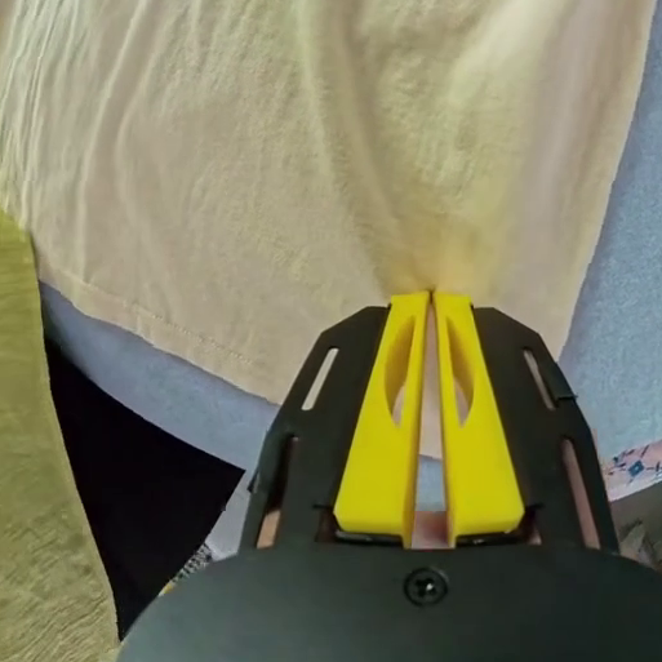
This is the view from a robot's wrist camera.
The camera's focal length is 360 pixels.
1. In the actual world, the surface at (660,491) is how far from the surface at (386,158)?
~1.846 metres.
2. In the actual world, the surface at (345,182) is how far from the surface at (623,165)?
~0.154 metres.
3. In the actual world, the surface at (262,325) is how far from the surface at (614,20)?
~0.270 metres.
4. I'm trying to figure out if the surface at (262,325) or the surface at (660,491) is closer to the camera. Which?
The surface at (262,325).
